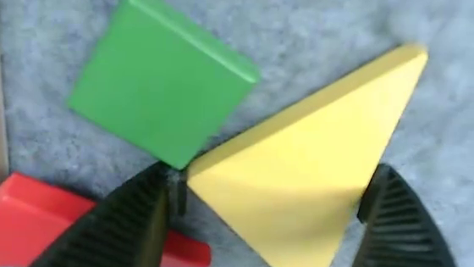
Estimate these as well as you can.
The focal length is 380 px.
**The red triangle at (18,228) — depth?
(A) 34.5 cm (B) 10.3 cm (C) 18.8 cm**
(B)

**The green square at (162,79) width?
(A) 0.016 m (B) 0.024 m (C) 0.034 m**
(C)

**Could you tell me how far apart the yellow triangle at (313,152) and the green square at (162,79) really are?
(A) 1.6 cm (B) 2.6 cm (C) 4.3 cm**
(C)

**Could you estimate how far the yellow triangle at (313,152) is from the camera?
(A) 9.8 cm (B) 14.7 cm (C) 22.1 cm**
(A)

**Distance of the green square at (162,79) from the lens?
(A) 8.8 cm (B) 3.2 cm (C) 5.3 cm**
(A)

